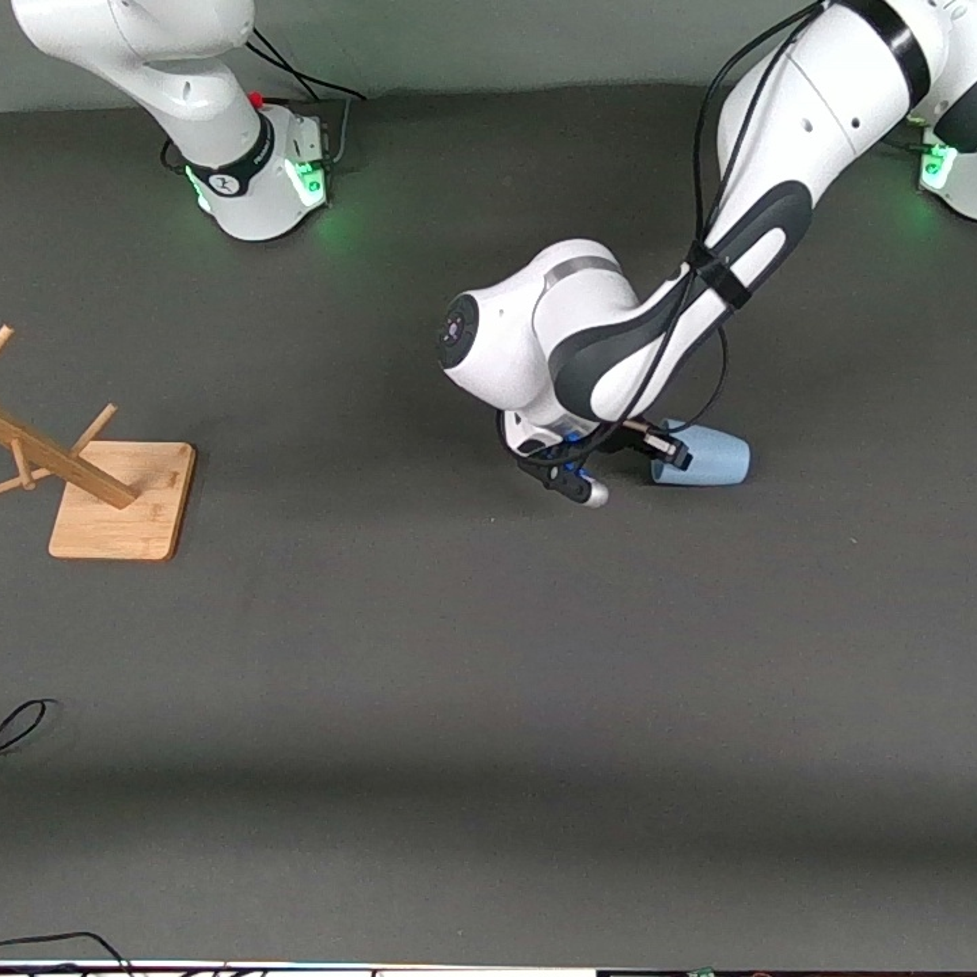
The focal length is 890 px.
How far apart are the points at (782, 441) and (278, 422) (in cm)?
65.7
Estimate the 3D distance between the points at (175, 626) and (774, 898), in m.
0.761
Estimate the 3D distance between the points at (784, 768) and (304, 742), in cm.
54.8
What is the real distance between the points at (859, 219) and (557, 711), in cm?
78.7
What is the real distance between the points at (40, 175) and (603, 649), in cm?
110.8
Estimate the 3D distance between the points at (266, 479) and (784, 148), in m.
0.774
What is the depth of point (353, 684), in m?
1.040
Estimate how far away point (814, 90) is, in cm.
66.4
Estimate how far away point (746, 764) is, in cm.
99.3
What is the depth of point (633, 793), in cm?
98.8
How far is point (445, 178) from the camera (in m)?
1.291
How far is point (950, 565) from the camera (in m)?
1.059
